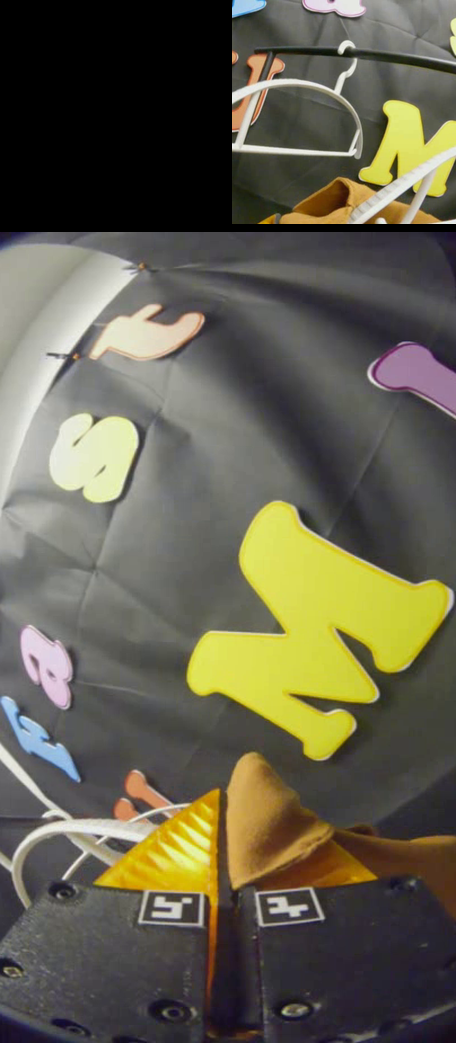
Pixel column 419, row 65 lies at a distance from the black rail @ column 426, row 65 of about 9 millimeters.
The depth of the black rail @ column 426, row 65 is 226 millimeters.
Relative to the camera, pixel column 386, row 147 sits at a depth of 552 millimeters.
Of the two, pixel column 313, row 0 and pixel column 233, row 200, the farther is pixel column 313, row 0.
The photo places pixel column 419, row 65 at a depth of 230 millimeters.
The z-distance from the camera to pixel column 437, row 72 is 617 millimeters.
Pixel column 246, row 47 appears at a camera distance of 559 millimeters.
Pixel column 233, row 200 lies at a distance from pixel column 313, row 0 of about 816 millimeters.
